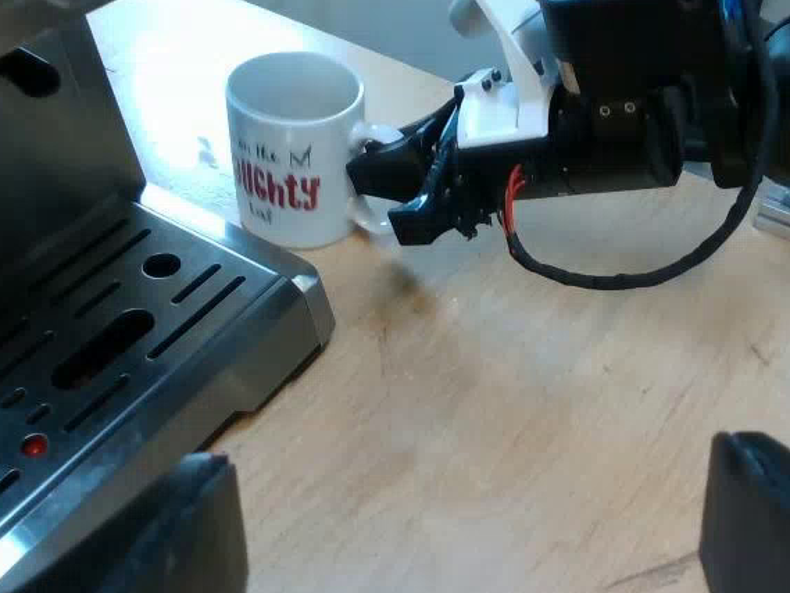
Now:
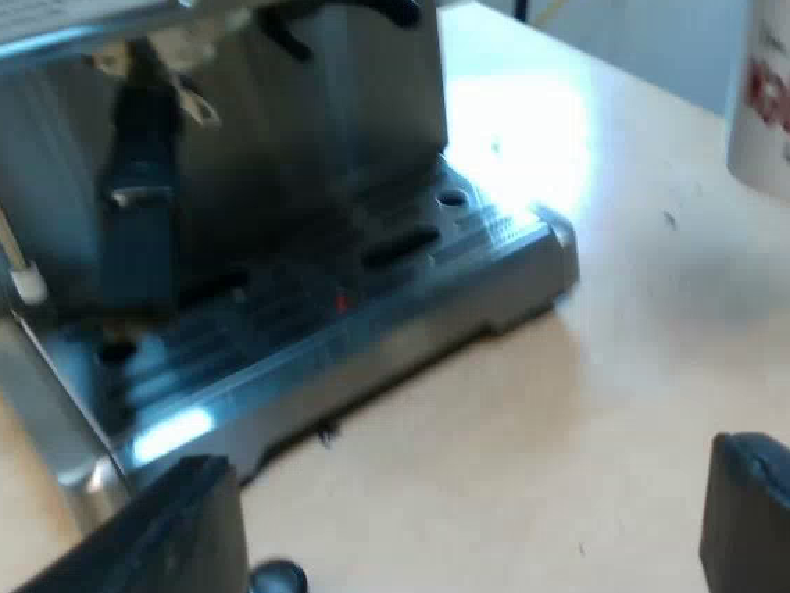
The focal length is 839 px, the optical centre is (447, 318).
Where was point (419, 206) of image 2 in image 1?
[121, 284]
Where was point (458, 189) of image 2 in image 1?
[168, 251]
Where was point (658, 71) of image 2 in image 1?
[373, 0]
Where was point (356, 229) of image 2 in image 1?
[43, 335]
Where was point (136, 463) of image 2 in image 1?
out of view
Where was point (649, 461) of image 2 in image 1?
[447, 531]
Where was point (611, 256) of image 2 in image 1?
[364, 279]
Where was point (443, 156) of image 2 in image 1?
[141, 205]
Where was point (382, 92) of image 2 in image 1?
[38, 151]
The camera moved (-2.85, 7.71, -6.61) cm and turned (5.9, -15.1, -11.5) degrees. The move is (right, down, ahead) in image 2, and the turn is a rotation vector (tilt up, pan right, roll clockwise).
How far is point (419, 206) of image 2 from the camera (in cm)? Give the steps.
In image 1: (121, 284)
Lens distortion: small
Without the rotation = (121, 284) rotated by (-5.9, 15.1, 11.5) degrees = (360, 331)
Disparity in y = 331 − 206 = 125 px
Pixels from centre = 331 − 318 = 13 px
Depth = (focal length × move down − pixels from centre × move ahead) ÷ disparity = (839 × 7.71 − 13 × (-6.61)) ÷ 125 = (6468.69 − (-85.93)) ÷ 125 = 6554.62 ÷ 125 = 52.4 cm
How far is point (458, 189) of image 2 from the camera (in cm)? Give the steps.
In image 1: (168, 251)
Lens distortion: small
Without the rotation = (168, 251) rotated by (-5.9, 15.1, 11.5) degrees = (408, 309)
Disparity in y = 309 − 189 = 120 px
Pixels from centre = 309 − 318 = -9 px
Depth = (focal length × move down − pixels from centre × move ahead) ÷ disparity = (839 × 7.71 − (-9) × (-6.61)) ÷ 120 = (6468.69 − 59.49) ÷ 120 = 6409.2 ÷ 120 = 53.4 cm
